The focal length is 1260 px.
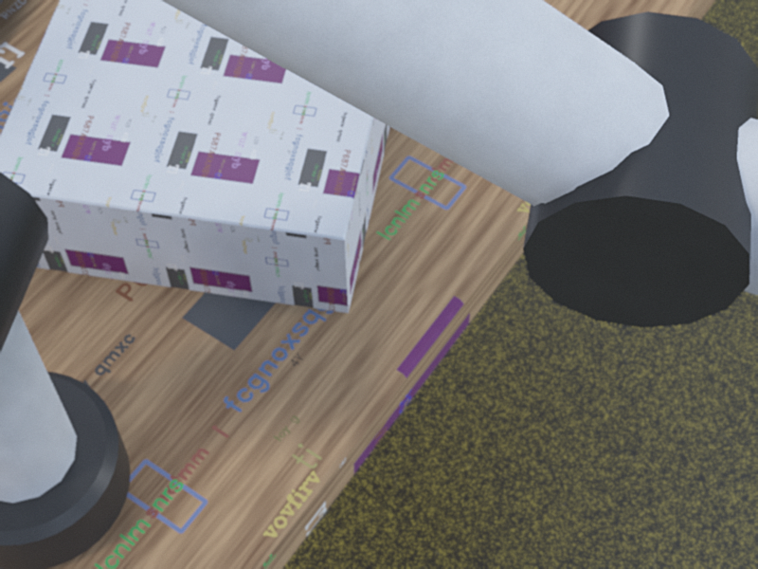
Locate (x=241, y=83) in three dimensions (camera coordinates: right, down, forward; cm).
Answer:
(-6.2, -9.0, 56.4)

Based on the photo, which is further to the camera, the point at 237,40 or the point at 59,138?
the point at 59,138

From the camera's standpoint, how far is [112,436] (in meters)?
0.496

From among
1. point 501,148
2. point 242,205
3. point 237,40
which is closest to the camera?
point 237,40

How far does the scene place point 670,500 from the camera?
1312mm

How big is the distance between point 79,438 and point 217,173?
126 mm

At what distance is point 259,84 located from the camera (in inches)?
22.17

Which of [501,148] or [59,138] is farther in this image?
[59,138]

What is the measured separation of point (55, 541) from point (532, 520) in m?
0.880

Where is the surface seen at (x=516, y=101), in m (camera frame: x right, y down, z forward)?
(0.031, -0.042, 0.286)

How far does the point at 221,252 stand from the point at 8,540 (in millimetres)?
148

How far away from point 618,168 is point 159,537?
11.11 inches

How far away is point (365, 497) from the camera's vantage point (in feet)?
4.319

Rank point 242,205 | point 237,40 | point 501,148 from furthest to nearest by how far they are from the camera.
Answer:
point 242,205
point 501,148
point 237,40

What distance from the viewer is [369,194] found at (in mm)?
578

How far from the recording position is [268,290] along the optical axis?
1.838 ft

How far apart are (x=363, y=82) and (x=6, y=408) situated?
21.3 centimetres

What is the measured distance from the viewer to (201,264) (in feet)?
1.810

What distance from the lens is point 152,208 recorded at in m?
0.526

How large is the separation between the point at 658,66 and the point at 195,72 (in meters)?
0.294

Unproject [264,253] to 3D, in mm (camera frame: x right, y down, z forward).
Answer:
(-49, -13, 536)

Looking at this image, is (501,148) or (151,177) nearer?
(501,148)

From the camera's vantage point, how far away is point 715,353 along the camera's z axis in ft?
4.622
